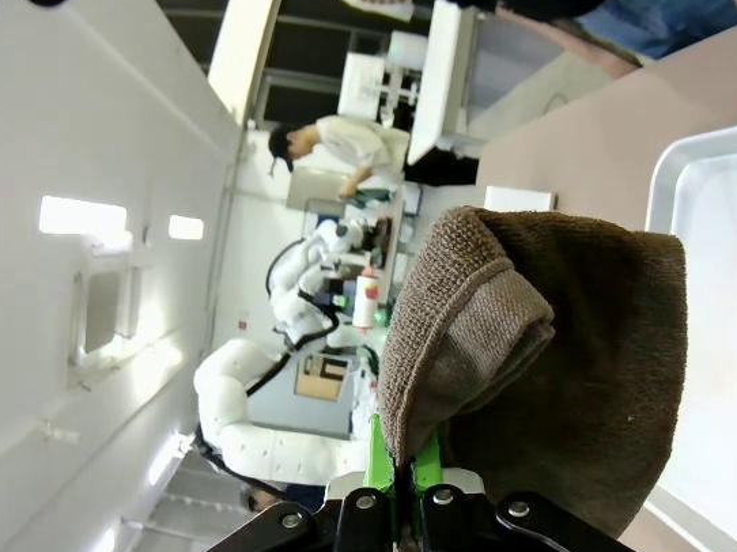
(1) Does the camera see the surface at x=309, y=294 from a shorter distance than the surface at x=37, y=462? (yes/no)
Solution: Yes.
(2) Camera distance of the surface at x=74, y=529? Use feet. Tell me briefly.
Solution: It's 7.9 feet away.
(3) checking depth order, the surface at x=658, y=133 or the surface at x=401, y=428 nearer the camera? Tell me briefly.
Solution: The surface at x=401, y=428, it seems.
(4) How far does the surface at x=700, y=114 lie from the point of view of this shot? Use feet. Tell me briefly.
Solution: Its depth is about 1.4 feet.
(5) Please report the distance between the lens and the surface at x=60, y=174. Use feet. Tell me briefly.
Solution: 7.1 feet or so.
(6) The surface at x=401, y=428 and the surface at x=700, y=114: distance? Use feet. Tell me briefly.
Solution: My estimate is 1.6 feet.
